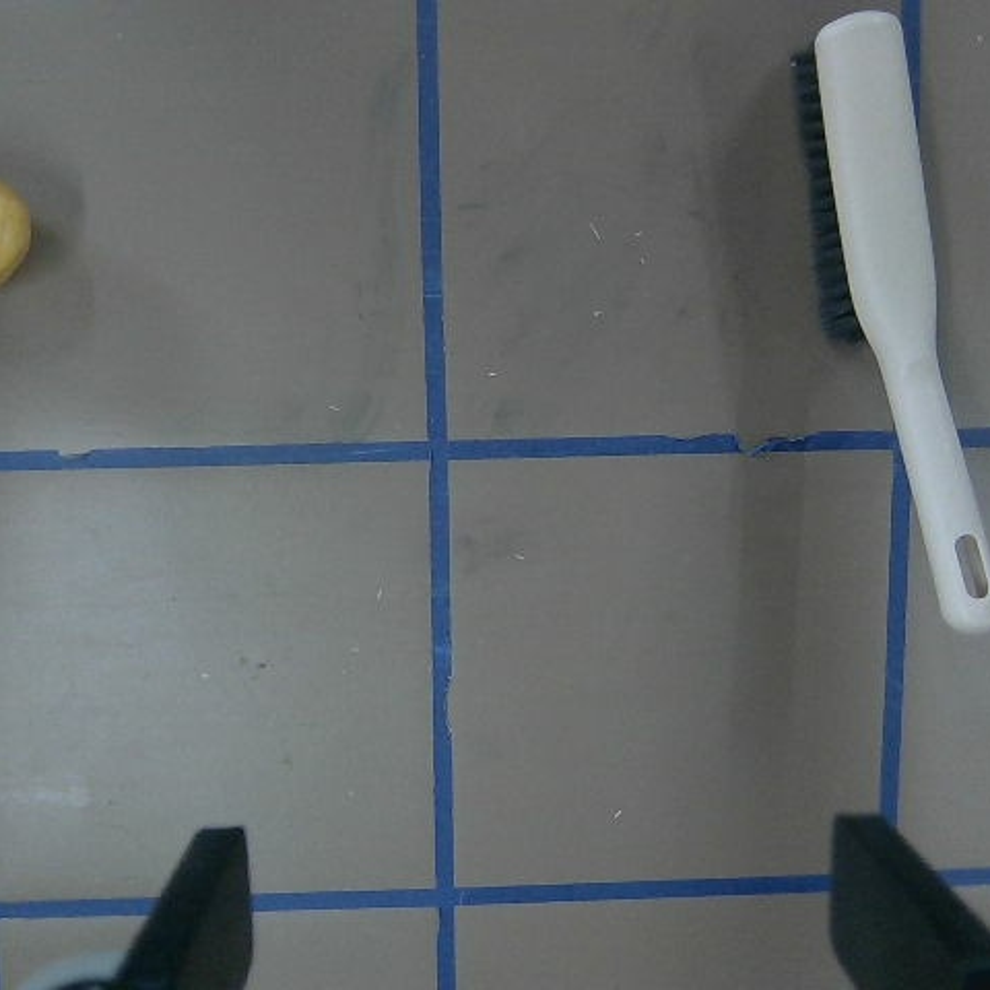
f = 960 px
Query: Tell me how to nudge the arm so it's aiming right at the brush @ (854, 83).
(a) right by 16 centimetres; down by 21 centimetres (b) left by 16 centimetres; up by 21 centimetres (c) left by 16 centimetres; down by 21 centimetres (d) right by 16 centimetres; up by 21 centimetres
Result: (d)
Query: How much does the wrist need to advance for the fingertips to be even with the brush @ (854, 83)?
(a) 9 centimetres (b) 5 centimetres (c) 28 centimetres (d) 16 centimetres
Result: (c)
